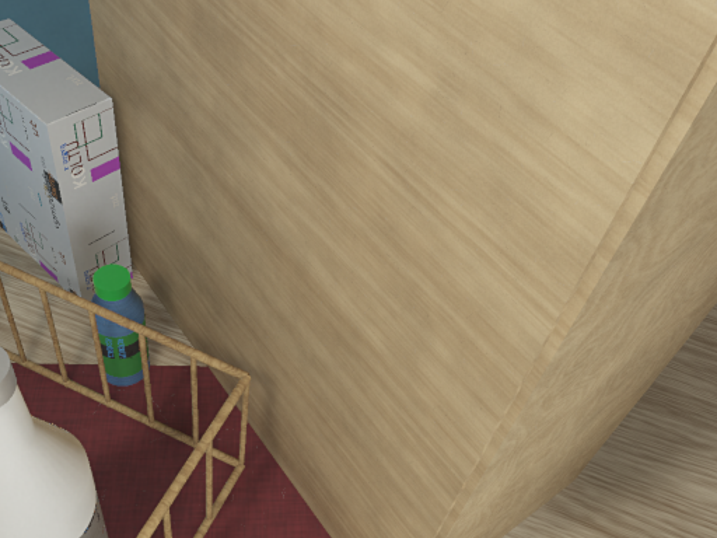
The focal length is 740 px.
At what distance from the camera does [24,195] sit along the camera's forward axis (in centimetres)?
69.9

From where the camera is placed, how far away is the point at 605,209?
0.27 metres

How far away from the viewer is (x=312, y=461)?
0.59 meters

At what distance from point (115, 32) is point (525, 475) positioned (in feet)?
1.48

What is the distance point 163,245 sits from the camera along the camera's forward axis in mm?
690

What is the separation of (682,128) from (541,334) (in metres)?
0.11

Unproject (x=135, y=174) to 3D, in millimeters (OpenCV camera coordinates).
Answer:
(-205, -87, 676)

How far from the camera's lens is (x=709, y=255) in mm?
385

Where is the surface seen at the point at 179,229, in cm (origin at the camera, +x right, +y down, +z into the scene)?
(-15.4, -3.4, 63.5)

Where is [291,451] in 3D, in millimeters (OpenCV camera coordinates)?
(-56, 155, 622)

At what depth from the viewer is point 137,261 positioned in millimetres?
779

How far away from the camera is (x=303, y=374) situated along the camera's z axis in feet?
1.77

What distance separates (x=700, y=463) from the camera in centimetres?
73.6

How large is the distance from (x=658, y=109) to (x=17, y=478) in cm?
35.6

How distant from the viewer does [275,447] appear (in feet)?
2.14
